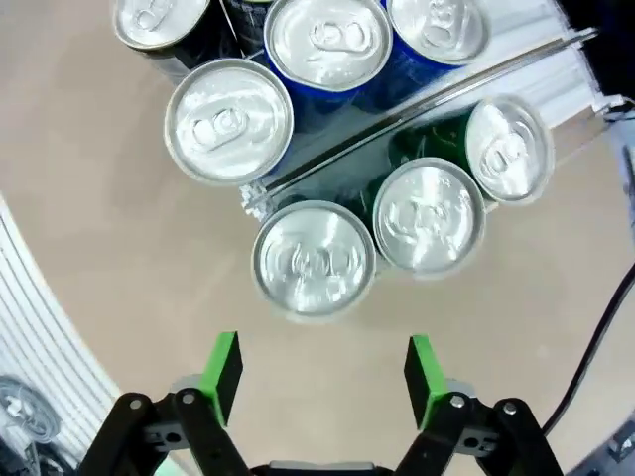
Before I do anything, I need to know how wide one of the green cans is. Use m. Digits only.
0.050
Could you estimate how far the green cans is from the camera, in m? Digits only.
0.148
